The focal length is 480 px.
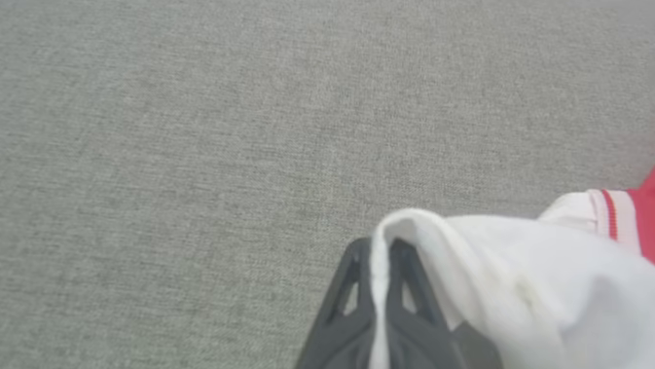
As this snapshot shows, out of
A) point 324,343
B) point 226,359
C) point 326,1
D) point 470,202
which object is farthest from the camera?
point 326,1

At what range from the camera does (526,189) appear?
0.618 ft

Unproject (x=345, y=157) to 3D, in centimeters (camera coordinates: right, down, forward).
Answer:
(0.8, -1.1, 19.9)

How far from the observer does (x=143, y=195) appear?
0.600 ft

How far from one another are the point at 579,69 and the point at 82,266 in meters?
0.256

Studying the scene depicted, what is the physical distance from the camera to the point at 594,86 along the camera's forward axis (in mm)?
243

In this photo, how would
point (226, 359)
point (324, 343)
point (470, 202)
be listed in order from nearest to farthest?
point (324, 343)
point (226, 359)
point (470, 202)

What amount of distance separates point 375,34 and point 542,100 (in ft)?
0.322

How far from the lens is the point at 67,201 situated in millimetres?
180

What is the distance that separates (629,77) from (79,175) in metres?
0.275

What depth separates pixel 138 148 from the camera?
199 millimetres

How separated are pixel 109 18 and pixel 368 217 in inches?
7.18

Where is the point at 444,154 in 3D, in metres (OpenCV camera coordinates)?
(0.050, -0.013, 0.202)

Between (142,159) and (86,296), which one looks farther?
(142,159)

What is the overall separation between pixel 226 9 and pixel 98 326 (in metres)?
0.190

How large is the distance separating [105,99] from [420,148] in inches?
5.33

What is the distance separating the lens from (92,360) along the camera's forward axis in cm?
14.4

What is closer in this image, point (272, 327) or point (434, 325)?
point (434, 325)

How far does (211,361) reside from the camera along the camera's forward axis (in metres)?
0.144

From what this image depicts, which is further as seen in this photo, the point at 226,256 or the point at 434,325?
the point at 226,256

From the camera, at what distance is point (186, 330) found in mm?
149

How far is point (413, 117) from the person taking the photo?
21.8 cm

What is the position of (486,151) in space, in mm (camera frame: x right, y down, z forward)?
(70, -15, 204)
